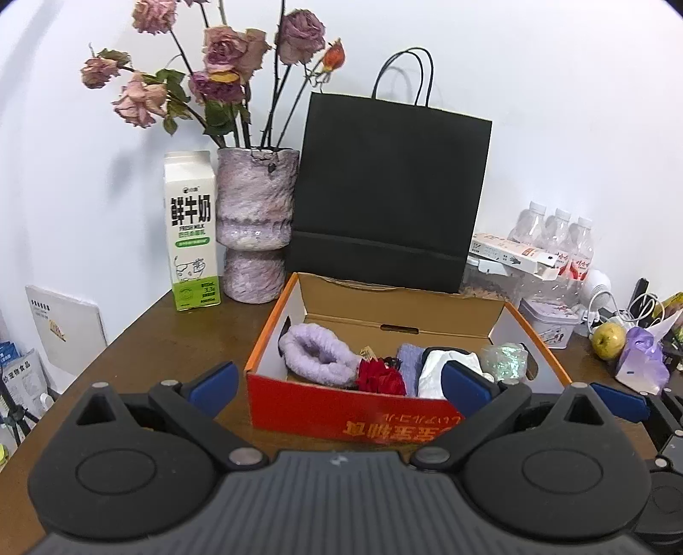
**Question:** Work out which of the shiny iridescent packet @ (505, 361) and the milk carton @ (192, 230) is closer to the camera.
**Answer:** shiny iridescent packet

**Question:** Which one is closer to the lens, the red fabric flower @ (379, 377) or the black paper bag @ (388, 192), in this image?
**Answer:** red fabric flower

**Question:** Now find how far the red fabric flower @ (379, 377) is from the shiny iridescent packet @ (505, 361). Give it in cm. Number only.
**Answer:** 16.2

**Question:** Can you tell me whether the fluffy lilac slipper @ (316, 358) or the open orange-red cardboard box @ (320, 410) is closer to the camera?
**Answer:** open orange-red cardboard box

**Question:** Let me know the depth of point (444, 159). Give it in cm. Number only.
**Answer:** 37.8

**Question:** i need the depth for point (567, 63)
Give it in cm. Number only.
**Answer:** 36.9

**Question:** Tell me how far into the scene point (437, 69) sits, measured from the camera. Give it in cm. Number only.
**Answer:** 42.1

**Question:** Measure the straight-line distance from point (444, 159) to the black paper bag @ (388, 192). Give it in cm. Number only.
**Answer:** 8.8

